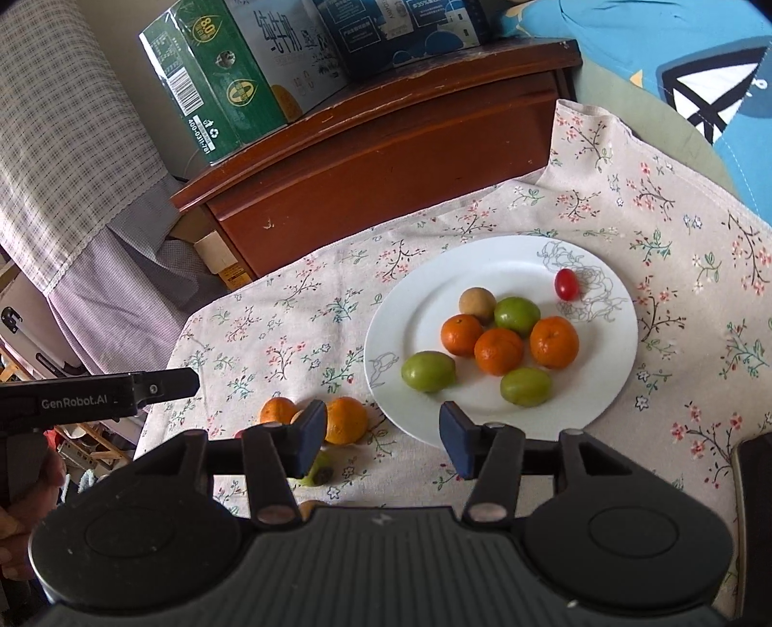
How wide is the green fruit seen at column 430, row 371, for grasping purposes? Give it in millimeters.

36

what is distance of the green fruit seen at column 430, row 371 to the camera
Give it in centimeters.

22.9

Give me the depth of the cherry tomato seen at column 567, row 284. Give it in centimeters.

24.1

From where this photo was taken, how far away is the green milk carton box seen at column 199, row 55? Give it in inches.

10.1

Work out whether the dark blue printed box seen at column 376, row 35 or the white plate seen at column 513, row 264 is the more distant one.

dark blue printed box

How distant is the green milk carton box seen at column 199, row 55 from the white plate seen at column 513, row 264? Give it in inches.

14.8

